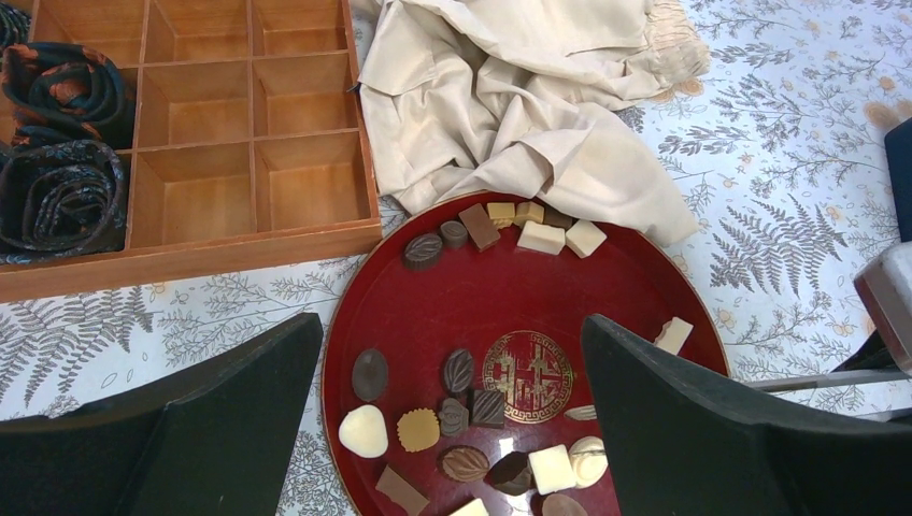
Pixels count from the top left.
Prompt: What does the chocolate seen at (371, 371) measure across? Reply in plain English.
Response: 24 mm or so.

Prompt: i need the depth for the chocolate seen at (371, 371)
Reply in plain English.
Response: Somewhere near 323 mm.

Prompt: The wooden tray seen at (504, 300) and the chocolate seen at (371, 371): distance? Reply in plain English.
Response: That's roughly 119 mm.

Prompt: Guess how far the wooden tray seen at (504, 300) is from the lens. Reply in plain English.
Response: It's roughly 372 mm from the lens.

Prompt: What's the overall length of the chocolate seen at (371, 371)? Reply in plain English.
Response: Somewhere around 35 mm.

